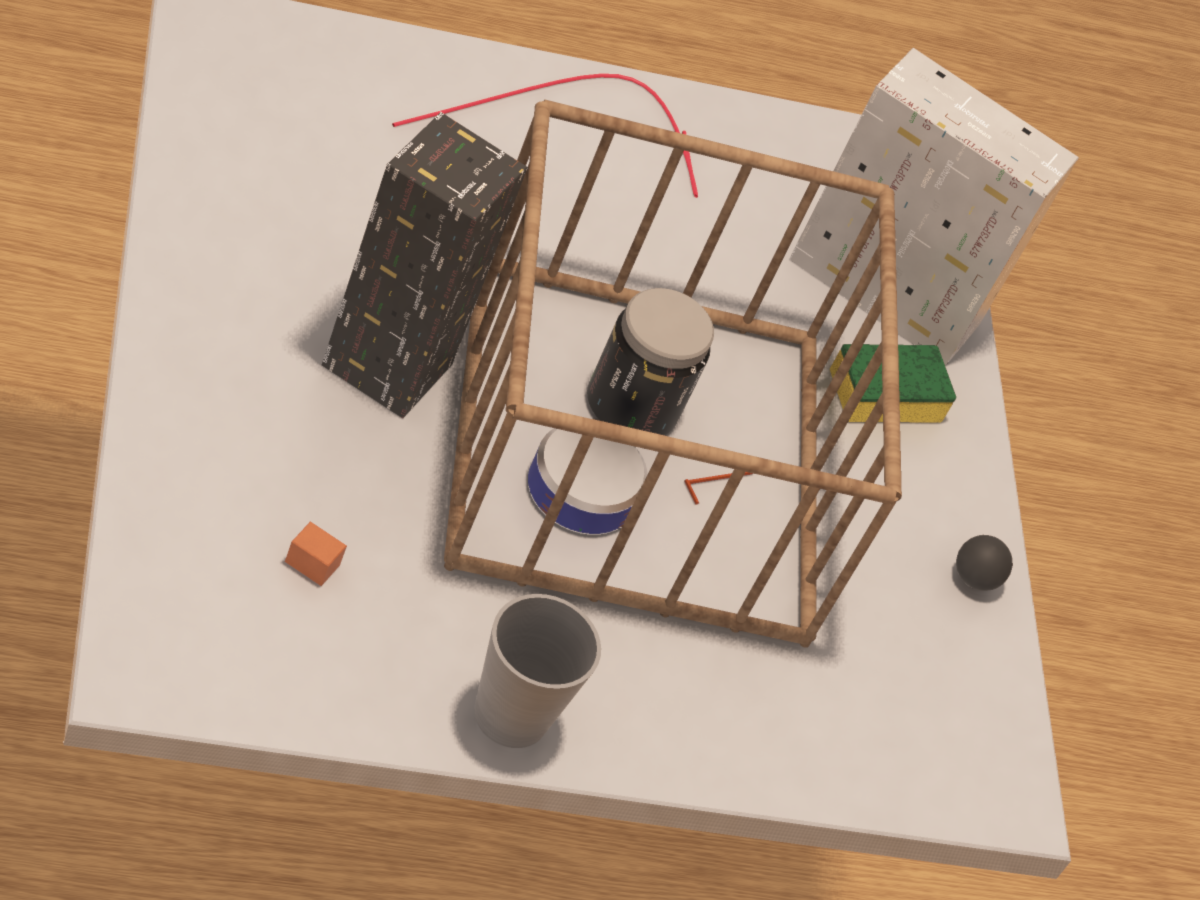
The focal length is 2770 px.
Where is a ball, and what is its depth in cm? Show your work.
Position in the image: (984, 562)
Edges: (956, 563), (1012, 563)
Span in the image = 1012 - 956 = 56 px
Physical span: about 4.2 cm
Depth = focal length * physical span / span in the image = 2770 * 4.2 / 56 = 207.8 cm
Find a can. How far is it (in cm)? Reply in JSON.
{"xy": [593, 485], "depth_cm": 202.4}
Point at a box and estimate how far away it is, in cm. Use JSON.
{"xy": [942, 197], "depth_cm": 215.6}
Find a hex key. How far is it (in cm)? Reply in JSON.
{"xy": [705, 479], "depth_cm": 210.1}
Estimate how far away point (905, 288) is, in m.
2.230
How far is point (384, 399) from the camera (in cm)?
205.4
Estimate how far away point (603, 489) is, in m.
2.024
